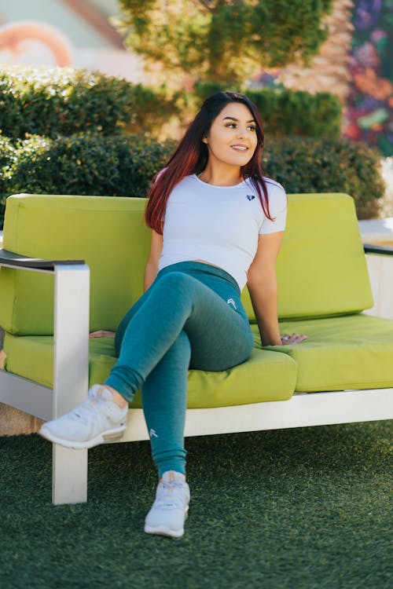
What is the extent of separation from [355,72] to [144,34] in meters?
5.51

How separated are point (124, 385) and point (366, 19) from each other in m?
11.1

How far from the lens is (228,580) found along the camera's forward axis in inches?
86.3

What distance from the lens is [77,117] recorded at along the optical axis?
16.7 feet

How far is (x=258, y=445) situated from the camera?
346 centimetres

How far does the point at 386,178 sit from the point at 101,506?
15.1 ft

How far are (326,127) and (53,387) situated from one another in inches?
190

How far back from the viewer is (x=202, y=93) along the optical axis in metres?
7.04

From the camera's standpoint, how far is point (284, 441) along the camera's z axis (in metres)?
3.52

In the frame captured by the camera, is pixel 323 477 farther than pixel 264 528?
Yes

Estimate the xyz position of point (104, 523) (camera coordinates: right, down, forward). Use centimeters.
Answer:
(-25, 63, 252)

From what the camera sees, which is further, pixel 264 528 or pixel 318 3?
pixel 318 3

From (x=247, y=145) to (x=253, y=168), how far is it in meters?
0.11

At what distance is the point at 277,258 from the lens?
3.62 m

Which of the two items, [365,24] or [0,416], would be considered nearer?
[0,416]

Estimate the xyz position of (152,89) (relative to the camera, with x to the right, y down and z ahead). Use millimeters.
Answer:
(-344, -1615, 7238)

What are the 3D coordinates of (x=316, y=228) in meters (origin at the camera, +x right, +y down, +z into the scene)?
(0.48, -0.26, 3.70)

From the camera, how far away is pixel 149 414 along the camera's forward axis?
248 cm

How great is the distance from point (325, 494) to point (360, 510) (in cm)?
17

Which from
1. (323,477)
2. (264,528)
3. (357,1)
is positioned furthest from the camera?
(357,1)

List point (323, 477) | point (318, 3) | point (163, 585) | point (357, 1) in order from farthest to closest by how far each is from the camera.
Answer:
point (357, 1) → point (318, 3) → point (323, 477) → point (163, 585)

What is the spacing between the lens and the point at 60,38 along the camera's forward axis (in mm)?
9500

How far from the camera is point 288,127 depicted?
7.05m
